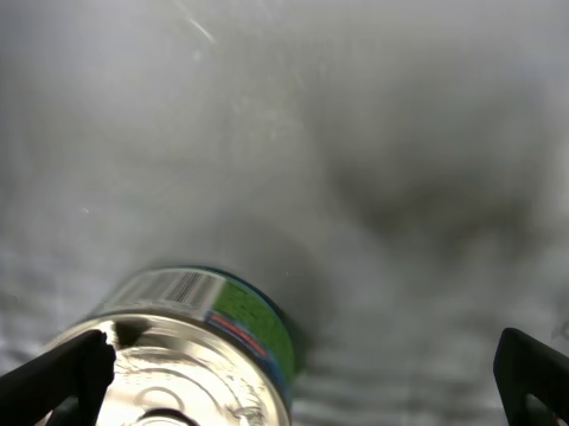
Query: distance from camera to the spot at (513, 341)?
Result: Looks like 8.3 cm.
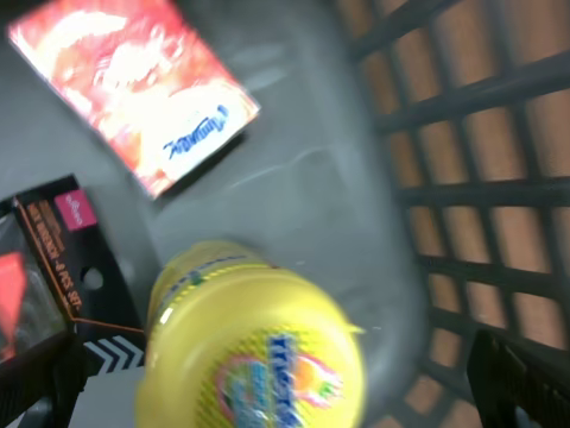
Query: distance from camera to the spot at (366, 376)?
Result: Looks like 20.0 cm.
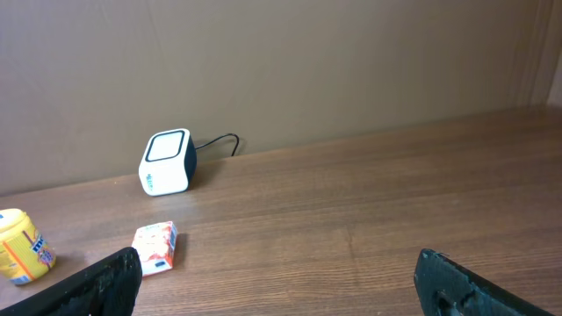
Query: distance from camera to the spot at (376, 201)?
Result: Looks like 40.9 cm.
